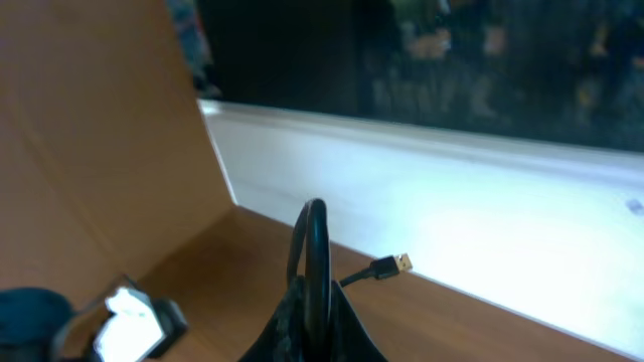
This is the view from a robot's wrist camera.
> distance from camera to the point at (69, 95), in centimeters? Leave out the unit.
75.6
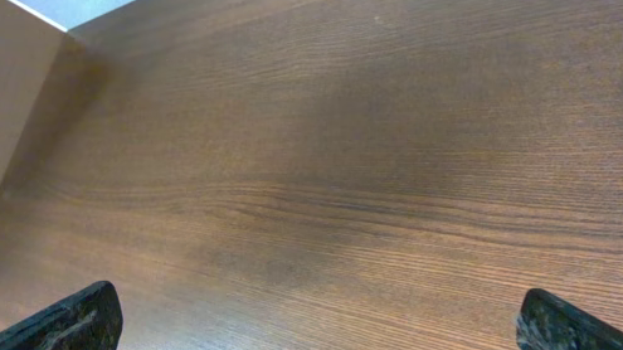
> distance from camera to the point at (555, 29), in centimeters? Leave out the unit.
31.2
